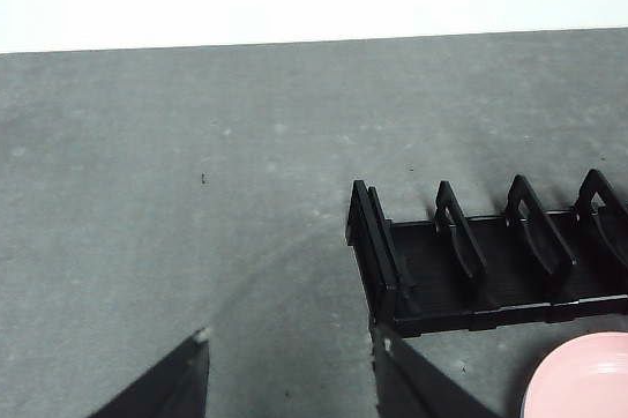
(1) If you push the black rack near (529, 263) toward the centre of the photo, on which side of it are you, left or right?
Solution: right
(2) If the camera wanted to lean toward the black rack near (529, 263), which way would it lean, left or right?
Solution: right
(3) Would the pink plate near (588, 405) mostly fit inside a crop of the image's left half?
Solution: no
